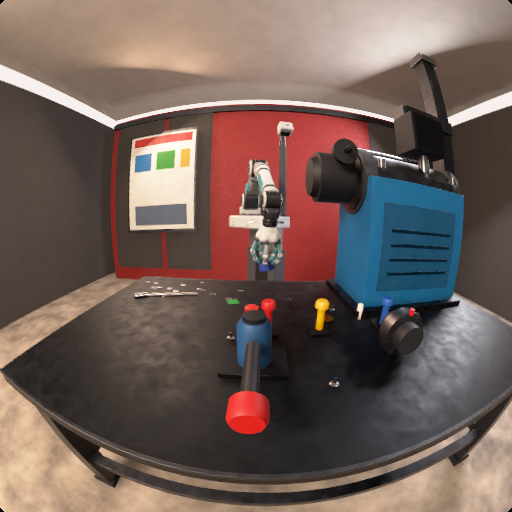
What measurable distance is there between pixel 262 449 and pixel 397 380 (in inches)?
15.32

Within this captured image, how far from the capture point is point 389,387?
40.3 centimetres

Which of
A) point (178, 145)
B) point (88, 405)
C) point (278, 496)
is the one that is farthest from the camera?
point (178, 145)

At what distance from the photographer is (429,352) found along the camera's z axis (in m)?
0.499

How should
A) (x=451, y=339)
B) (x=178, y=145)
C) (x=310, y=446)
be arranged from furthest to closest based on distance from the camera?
1. (x=178, y=145)
2. (x=451, y=339)
3. (x=310, y=446)

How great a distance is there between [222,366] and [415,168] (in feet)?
3.723

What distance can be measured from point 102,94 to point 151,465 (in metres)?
4.548

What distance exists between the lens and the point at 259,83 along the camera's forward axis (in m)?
2.799

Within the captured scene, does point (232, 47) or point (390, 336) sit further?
point (232, 47)

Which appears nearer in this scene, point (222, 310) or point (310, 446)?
point (310, 446)

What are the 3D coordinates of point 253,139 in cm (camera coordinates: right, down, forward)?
(-4.0, -188.1, 314.8)

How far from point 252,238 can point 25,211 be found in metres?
3.199

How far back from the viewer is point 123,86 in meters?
2.304

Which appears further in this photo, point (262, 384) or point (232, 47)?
point (232, 47)

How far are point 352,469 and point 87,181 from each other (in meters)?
4.667

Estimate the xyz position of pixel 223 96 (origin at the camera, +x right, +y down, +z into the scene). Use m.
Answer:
(-0.603, -2.959, 3.225)

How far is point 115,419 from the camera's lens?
0.296 meters

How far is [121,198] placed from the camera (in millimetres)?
3360

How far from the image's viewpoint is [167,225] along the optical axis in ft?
10.999

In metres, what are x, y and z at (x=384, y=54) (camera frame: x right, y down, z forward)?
(1.662, -2.606, 1.554)

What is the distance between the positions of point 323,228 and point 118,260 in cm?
381.7

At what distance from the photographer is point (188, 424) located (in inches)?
13.03

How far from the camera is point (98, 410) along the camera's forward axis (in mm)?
303
